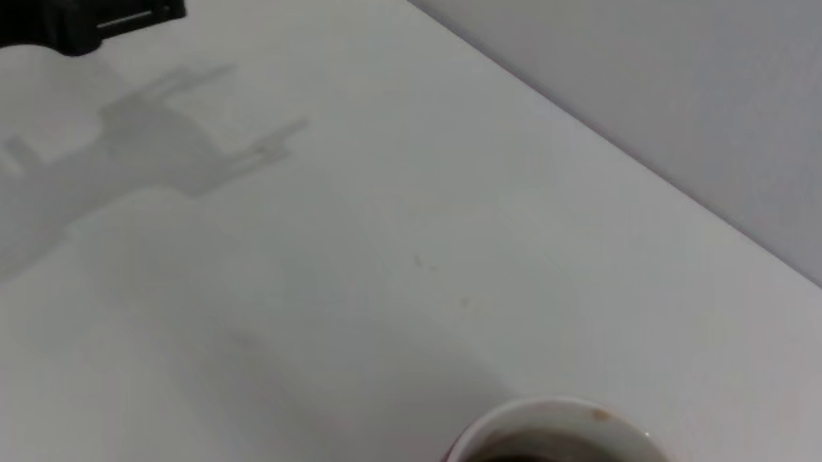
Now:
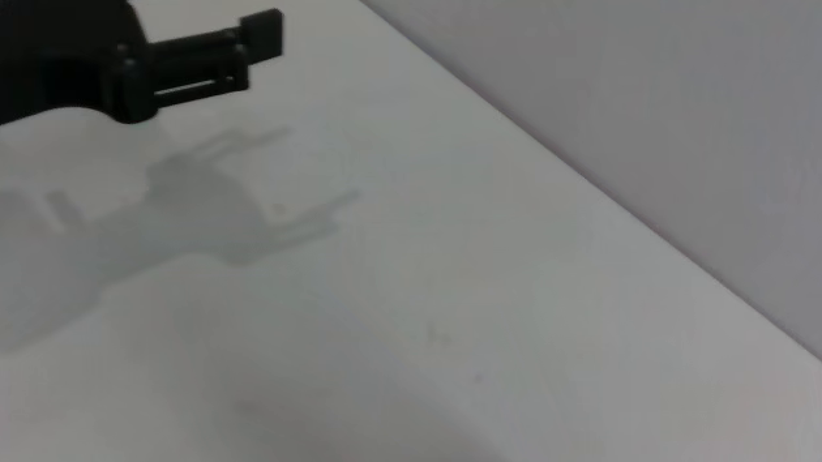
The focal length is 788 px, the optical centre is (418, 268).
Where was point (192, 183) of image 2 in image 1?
[145, 121]
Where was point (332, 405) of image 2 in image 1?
[295, 321]
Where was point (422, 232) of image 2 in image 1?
[375, 155]
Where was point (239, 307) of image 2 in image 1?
[199, 236]
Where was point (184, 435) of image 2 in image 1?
[154, 356]
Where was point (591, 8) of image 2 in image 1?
out of view
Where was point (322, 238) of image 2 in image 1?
[278, 166]
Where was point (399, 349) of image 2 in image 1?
[358, 265]
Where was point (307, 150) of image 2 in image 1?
[258, 83]
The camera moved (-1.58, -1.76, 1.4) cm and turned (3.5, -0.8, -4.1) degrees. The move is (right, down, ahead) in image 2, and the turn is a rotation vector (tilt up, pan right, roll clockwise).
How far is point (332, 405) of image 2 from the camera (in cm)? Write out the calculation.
Match in image 1: (295, 321)
Lens distortion: small
Without the rotation = (295, 321) rotated by (-3.5, 0.8, 4.1) degrees = (300, 361)
Parallax in y = 361 - 405 = -44 px
Pixels from centre = 361 - 268 = 93 px
Depth = (focal length * move down - pixels from centre * move ahead) / parallax = (788 * (-1.76) - 93 * 1.4) / (-44) = (-1386.88 - 130.2) / (-44) = -1517.08 / (-44) = 34.5 cm
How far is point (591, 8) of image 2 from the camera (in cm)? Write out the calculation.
Match in image 1: out of view, so can't triangulate
Depth ~ 40.9 cm
